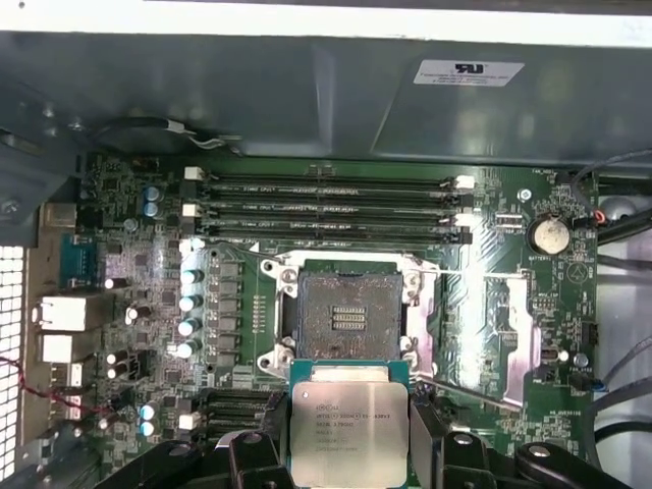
Looking at this photo, what's the depth of point column 138, row 337? Use centimeters.

23.4

Find the cpu and give the pixel. If it isn't there, say "n/a".

column 348, row 429

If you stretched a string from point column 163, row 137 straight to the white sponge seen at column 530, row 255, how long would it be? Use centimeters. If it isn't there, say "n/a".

n/a

how far away is point column 433, row 49 from the camera in this shot
Use centimeters.

11.0

